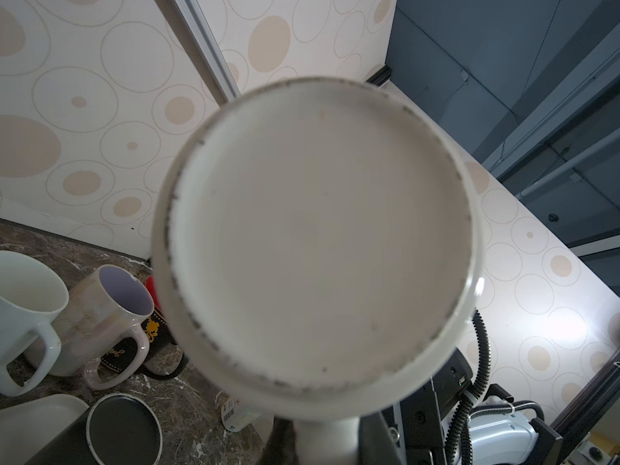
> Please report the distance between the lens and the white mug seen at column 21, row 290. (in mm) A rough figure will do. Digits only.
313
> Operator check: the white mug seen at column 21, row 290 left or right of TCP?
left
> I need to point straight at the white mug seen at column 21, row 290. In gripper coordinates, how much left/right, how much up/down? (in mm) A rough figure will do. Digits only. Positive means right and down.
(-347, 95)
